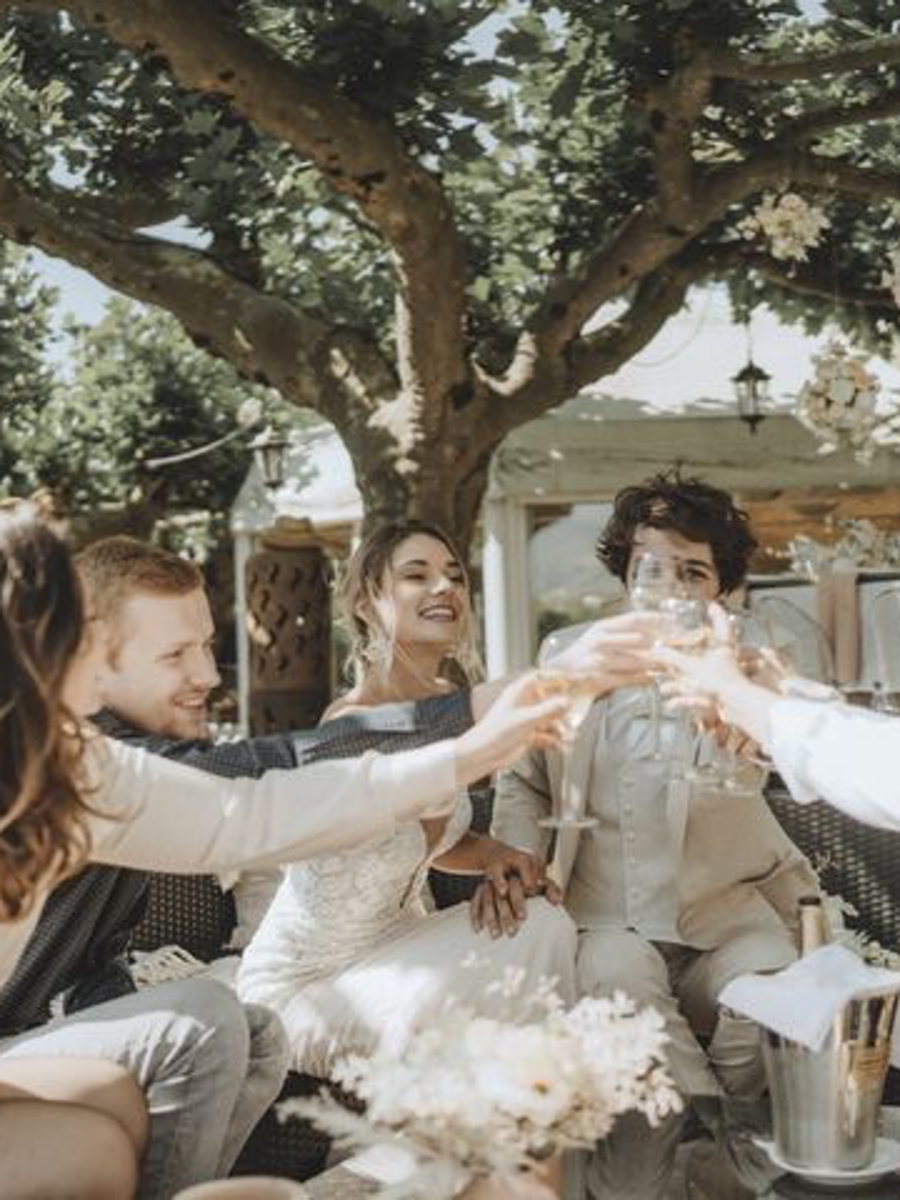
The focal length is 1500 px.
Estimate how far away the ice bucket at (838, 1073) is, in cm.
241.8
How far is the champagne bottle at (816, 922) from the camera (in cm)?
277.7
